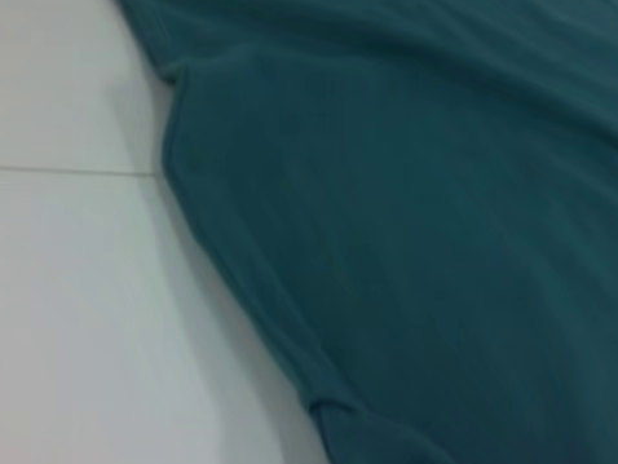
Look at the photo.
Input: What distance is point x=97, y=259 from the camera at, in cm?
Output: I'd say 26.2 centimetres.
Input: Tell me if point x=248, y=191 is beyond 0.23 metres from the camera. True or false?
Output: true
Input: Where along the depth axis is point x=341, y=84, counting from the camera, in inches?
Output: 14.9 inches from the camera.
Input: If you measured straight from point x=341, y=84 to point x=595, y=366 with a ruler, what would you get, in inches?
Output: Roughly 6.8 inches.
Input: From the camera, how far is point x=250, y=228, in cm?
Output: Roughly 28.7 centimetres from the viewpoint.
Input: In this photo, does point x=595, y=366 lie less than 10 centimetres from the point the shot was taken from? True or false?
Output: false
